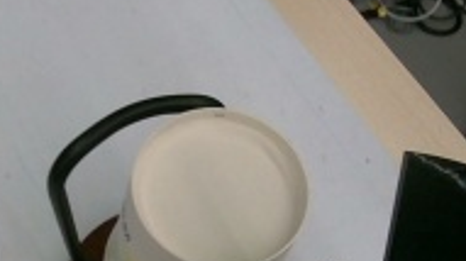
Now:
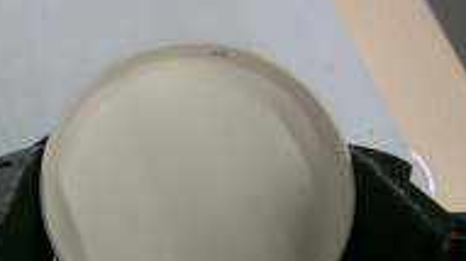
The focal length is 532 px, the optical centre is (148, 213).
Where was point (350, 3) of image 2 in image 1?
[330, 60]
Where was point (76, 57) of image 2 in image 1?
[95, 112]
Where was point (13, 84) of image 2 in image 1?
[39, 137]
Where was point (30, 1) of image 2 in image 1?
[51, 68]
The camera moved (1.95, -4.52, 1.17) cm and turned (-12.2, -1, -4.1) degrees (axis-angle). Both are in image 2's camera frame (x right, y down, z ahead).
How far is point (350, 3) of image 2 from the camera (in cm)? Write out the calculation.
Same point in image 1: (330, 60)
Lens distortion: small
Corrected for the turn = (330, 60) rotated by (12.2, 1, 4.1) degrees = (373, -59)
Shift in y = -59 − 3 = -62 px
Pixels from centre = -59 − 213 = -272 px
Depth = (focal length × move down − pixels from centre × move ahead) / shift = (532 × (-4.52) − (-272) × 1.17) / (-62) = (-2404.64 − (-318.24)) / (-62) = -2086.4 / (-62) = 33.7 cm
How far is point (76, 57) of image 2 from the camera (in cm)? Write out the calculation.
Same point in image 1: (95, 112)
Lens distortion: small
Corrected for the turn = (95, 112) rotated by (12.2, 1, 4.1) degrees = (113, -15)
Shift in y = -15 − 57 = -72 px
Pixels from centre = -15 − 213 = -228 px
Depth = (focal length × move down − pixels from centre × move ahead) / shift = (532 × (-4.52) − (-228) × 1.17) / (-72) = (-2404.64 − (-266.76)) / (-72) = -2137.88 / (-72) = 29.7 cm
